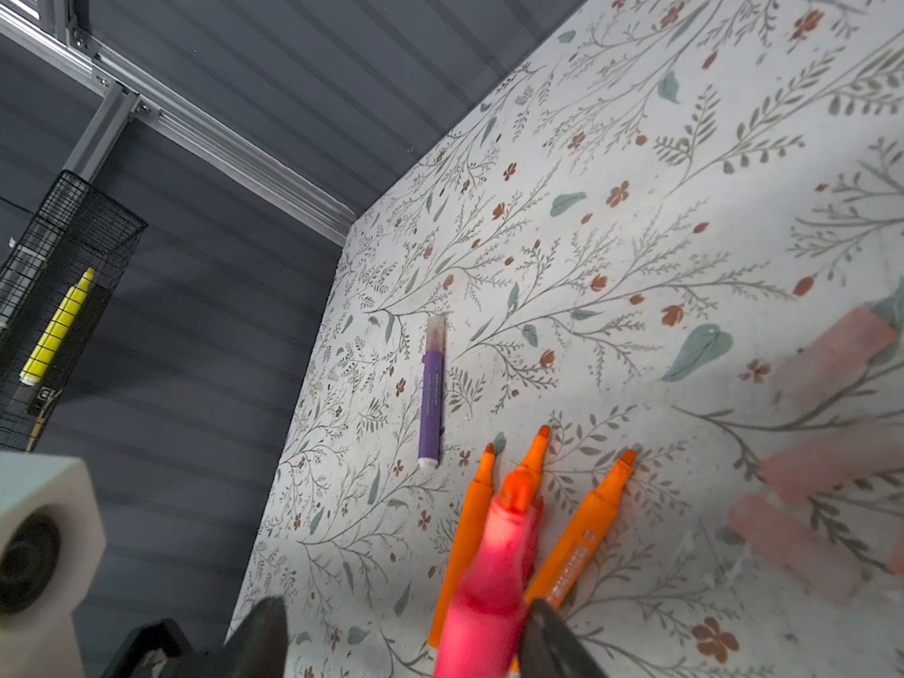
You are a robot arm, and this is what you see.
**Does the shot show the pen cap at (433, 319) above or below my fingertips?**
above

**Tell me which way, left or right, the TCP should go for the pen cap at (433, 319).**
right

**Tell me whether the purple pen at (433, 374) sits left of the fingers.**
no

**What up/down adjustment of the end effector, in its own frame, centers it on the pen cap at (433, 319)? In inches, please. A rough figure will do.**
down by 2 in

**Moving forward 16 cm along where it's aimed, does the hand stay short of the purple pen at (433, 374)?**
yes

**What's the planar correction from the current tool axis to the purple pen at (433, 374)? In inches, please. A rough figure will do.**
right by 1 in and down by 3 in

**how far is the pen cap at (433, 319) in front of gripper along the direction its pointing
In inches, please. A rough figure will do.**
13 in

